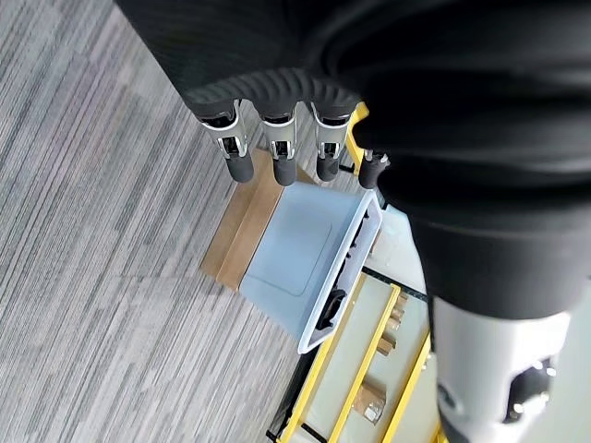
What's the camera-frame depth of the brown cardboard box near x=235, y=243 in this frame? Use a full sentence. The camera sees the brown cardboard box near x=235, y=243 at a depth of 34.3 inches.
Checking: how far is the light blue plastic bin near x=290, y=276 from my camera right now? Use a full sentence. The distance between the lens and the light blue plastic bin near x=290, y=276 is 31.6 inches.
